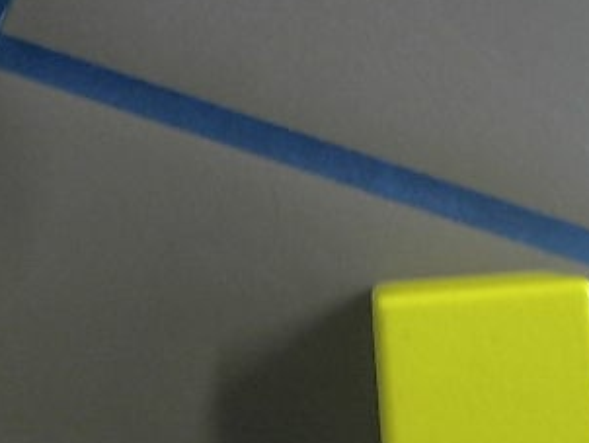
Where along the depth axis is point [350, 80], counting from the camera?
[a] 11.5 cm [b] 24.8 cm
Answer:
b
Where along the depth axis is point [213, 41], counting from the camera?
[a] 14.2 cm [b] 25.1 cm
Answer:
b
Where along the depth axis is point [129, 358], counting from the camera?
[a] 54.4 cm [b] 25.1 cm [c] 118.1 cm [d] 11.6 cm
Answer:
b
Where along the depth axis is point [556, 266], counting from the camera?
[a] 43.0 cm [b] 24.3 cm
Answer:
b
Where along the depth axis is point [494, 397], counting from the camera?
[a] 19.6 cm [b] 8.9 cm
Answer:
a
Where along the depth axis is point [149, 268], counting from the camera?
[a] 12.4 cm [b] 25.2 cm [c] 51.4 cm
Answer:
b
